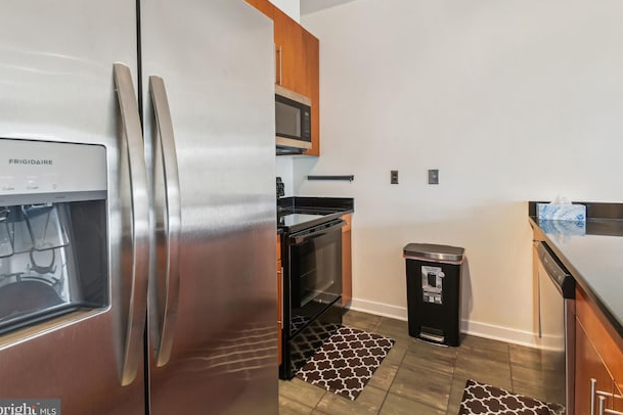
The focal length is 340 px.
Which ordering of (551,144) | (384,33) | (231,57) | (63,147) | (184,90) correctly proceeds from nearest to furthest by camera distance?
1. (63,147)
2. (184,90)
3. (231,57)
4. (551,144)
5. (384,33)

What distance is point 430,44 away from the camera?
2431 mm

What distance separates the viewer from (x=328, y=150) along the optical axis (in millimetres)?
2875

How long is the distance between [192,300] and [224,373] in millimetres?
289

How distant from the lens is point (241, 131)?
105cm

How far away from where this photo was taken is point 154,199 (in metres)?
0.77

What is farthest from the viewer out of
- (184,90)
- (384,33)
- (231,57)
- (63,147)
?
(384,33)

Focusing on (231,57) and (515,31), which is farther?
(515,31)

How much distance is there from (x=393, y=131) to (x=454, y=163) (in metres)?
0.52

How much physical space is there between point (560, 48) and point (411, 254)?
5.25ft

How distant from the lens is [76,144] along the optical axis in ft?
2.08

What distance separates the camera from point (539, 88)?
6.98 feet

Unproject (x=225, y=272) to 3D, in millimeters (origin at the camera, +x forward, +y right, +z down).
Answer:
(997, -253, 191)

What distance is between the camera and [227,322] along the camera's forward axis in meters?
1.02

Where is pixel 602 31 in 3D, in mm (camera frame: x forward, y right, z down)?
(1966, 1740, -1057)

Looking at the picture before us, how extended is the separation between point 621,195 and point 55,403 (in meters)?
2.73

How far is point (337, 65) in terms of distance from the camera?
9.10 ft

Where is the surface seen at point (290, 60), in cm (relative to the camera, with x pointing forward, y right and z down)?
(236, -15, -104)

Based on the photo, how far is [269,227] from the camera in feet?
3.97

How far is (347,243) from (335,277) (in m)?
0.41

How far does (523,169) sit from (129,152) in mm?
2347

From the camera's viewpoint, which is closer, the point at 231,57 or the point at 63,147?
the point at 63,147

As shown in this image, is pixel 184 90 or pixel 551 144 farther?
pixel 551 144
